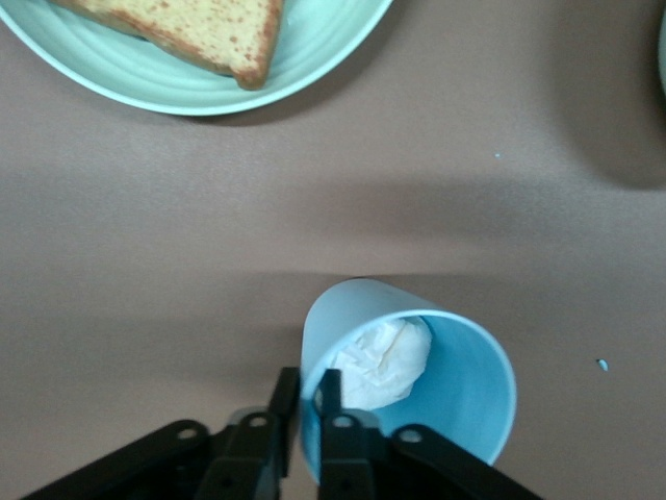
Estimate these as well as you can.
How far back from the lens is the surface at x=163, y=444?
Looks like 10.6 cm.
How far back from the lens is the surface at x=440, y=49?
Looks like 19.5 cm.
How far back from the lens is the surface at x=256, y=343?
Looks like 22.0 cm.
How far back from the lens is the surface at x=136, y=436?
Looks like 22.9 cm.
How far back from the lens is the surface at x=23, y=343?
Looks like 21.8 cm.
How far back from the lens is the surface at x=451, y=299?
Looks like 21.8 cm.
